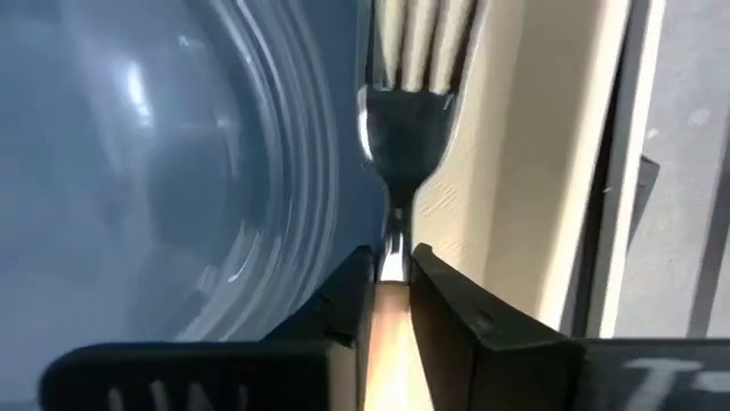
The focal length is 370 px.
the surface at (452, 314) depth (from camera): 0.069 metres
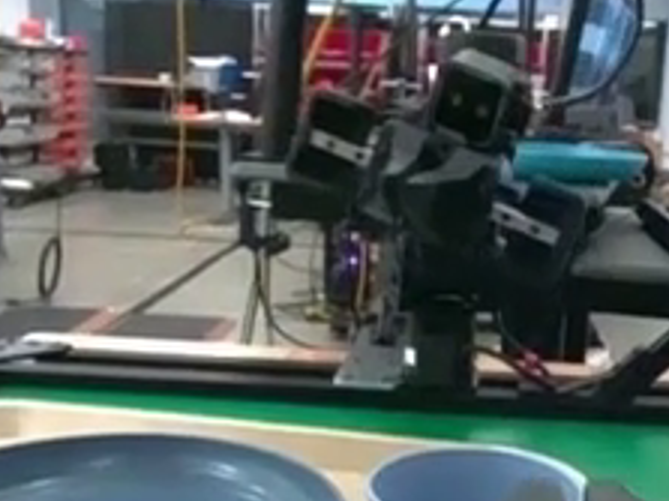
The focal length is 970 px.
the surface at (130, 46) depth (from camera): 5.876 metres
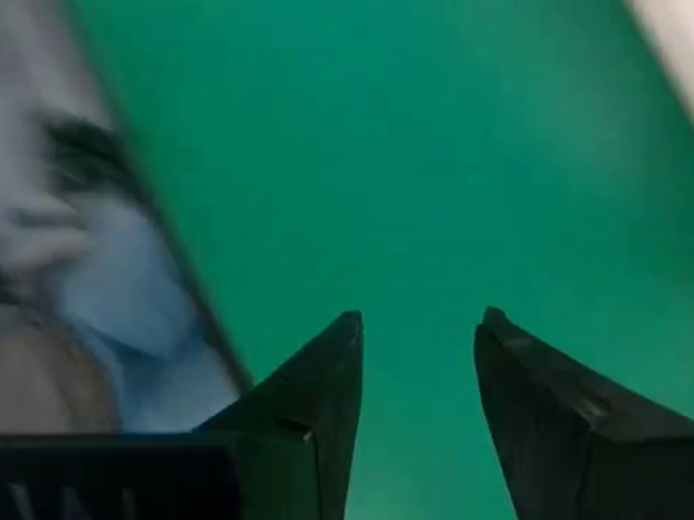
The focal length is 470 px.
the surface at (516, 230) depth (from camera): 0.213 metres
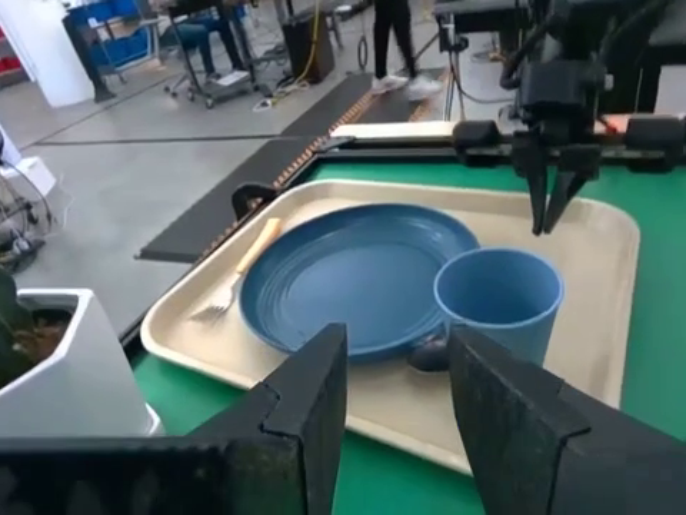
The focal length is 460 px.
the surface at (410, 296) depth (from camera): 0.490 metres
